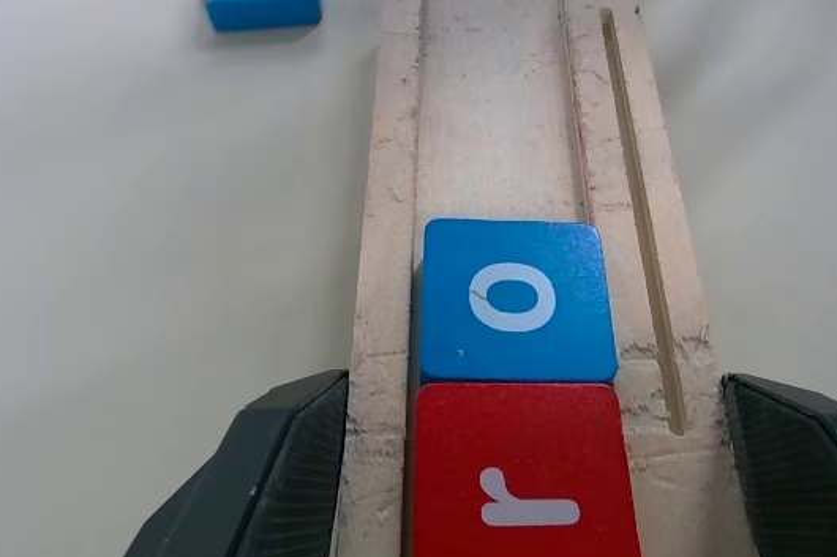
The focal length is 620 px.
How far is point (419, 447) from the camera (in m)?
0.088
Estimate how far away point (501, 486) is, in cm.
8.5
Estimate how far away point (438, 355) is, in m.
0.096
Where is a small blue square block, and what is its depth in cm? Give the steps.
Pixel: (514, 292)
Edges: (422, 300), (608, 300)
Size in pixels = 608 - 422 = 186 px
True size ≈ 3.1 cm
Distance from the camera = focal length × true size / size in pixels = 620 × 3.1 / 186 = 10.3 cm
